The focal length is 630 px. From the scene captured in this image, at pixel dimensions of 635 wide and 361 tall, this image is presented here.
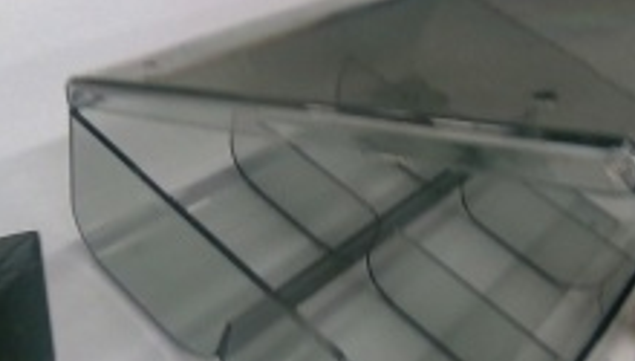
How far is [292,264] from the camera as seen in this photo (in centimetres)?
19.2

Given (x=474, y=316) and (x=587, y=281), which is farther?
(x=587, y=281)

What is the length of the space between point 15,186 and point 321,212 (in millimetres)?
97

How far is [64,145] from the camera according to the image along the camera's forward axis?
0.204 metres

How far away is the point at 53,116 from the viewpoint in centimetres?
21.3

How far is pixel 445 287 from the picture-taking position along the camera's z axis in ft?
0.665

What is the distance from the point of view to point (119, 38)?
25.9cm

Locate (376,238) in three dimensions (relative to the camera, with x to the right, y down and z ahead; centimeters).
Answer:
(2.0, 2.0, 21.1)

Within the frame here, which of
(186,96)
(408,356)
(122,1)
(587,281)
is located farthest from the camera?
(122,1)

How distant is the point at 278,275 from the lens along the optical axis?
18.7 cm

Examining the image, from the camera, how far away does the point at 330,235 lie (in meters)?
0.206

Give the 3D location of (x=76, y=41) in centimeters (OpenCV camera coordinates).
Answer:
(-9.6, -5.5, 24.9)

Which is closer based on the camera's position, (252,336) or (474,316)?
(252,336)

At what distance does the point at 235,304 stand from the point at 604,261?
0.142 metres

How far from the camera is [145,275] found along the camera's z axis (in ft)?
0.571

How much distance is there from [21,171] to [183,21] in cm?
11.9

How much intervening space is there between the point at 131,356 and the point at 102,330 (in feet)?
0.036

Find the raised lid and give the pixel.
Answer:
(419,59)
